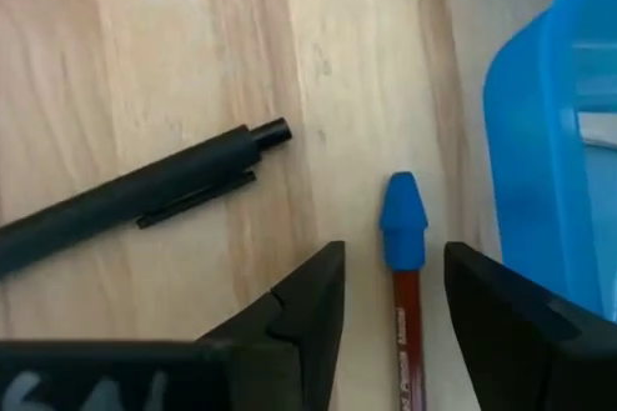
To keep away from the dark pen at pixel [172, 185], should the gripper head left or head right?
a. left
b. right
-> b
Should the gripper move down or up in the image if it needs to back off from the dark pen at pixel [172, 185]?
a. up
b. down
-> b
